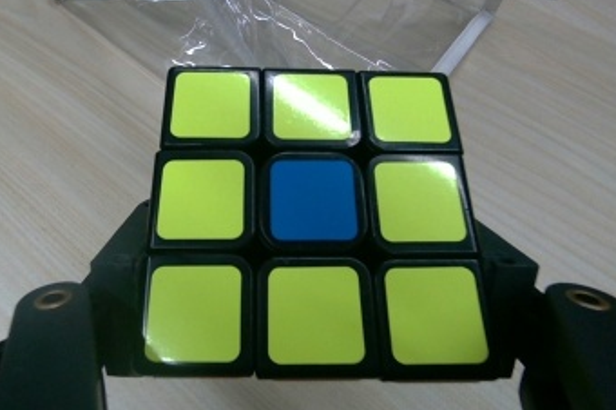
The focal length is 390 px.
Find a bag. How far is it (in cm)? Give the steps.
Position in the image: (285, 17)
Endpoints: (93, 26), (486, 26)
Span in pixels = 486 - 93 = 393 px
Real span ≈ 26.9 cm
Distance from the camera = focal length · real span / span in pixels = 390 · 26.9 / 393 = 26.7 cm
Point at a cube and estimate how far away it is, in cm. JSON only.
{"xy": [312, 222], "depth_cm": 6.4}
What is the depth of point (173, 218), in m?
0.066
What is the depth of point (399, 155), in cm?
7.1
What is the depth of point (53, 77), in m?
0.243
